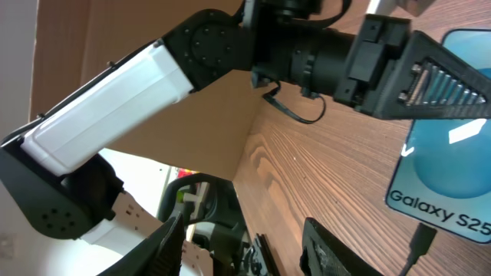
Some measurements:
[request] Which way should the camera turn, left or right, for the turquoise phone at <449, 162> to leave the frame before whatever is at the centre of the current view does?
[reply] left
[request] Would a sideways shift to the camera's left take the gripper away from or toward the turquoise phone at <449, 162>?
[reply] away from
[request] Going from the bottom of the image toward the top, which do you get to later: the charger at <420, 243> or the turquoise phone at <449, 162>?
[reply] the turquoise phone
